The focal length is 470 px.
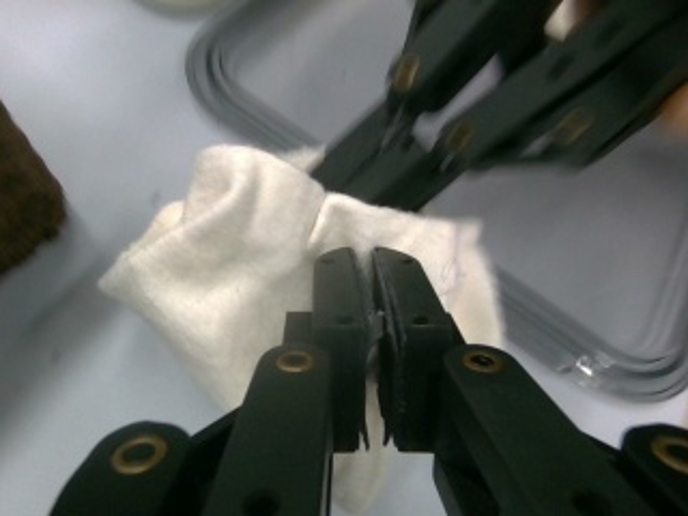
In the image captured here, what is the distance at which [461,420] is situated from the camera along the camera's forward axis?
0.062 metres

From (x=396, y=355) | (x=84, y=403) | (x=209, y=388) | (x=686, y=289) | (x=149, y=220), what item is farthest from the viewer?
(x=686, y=289)

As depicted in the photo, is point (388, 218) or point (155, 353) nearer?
point (388, 218)

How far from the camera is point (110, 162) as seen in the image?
0.145m

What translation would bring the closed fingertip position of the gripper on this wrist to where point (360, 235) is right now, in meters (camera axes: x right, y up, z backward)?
(0.000, 0.012, 0.018)

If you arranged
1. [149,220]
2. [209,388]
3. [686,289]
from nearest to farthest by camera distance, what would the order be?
[209,388], [149,220], [686,289]

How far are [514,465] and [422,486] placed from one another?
8.6 cm

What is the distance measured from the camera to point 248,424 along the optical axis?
2.16 inches

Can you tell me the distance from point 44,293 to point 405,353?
0.353ft

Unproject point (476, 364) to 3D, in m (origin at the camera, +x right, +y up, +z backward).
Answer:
(0.018, -0.015, -0.067)

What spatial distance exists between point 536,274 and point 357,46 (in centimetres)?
11.0

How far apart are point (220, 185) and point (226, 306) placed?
23mm

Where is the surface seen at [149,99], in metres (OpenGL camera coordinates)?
(-0.067, 0.055, -0.157)

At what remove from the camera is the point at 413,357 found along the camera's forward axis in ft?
0.234

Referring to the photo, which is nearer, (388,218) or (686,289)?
(388,218)

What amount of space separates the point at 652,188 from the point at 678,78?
0.365 ft

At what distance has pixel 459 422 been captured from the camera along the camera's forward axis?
0.207 ft

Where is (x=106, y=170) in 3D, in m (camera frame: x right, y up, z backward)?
(-0.075, 0.028, -0.143)

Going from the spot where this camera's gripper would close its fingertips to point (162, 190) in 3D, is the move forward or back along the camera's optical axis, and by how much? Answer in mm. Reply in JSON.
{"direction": "forward", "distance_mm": 31}

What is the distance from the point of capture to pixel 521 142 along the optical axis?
0.104 m

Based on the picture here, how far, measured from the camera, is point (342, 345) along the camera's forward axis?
0.235 feet

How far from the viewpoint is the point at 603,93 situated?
3.71 inches

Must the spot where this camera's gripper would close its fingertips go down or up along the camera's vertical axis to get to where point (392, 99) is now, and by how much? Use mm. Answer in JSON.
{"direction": "up", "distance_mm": 46}

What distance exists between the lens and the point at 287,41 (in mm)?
179

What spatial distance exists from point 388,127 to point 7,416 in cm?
11.9

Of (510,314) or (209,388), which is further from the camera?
(510,314)

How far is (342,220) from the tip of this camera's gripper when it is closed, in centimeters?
2.5
